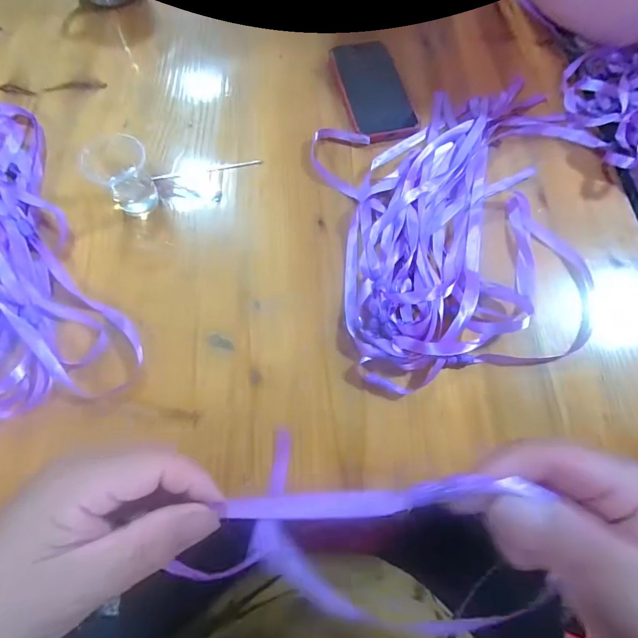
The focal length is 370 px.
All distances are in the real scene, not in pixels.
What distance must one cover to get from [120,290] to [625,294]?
17.02 inches

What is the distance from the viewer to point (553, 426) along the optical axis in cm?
28.0

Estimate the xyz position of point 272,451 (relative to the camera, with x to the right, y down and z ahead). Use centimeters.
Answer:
(-3.4, 9.6, 26.7)

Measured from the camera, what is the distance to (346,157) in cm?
36.9

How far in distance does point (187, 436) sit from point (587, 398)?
0.307 m

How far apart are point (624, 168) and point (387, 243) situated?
0.255 meters

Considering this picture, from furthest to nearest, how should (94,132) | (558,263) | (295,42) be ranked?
(295,42) > (94,132) > (558,263)

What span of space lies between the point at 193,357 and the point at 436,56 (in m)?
0.437

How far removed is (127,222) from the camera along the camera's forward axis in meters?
0.333

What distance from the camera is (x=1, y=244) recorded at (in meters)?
0.299

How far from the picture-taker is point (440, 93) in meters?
0.406

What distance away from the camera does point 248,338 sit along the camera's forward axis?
0.975ft

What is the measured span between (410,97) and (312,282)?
0.244 meters

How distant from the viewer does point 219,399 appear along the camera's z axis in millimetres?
282

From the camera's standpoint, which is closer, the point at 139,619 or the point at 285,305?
the point at 285,305

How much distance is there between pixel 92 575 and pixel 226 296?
204 mm

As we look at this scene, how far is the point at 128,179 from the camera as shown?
32.1cm

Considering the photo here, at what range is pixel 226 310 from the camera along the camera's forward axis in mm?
304

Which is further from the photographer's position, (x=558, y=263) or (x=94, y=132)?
(x=94, y=132)

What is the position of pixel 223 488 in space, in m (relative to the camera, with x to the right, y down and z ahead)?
(-0.066, 0.117, 0.254)

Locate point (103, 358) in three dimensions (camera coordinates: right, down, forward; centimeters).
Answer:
(-16.8, 3.1, 28.7)

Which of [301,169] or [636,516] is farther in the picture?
[301,169]

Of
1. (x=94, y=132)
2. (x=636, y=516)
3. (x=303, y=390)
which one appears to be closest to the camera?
(x=636, y=516)
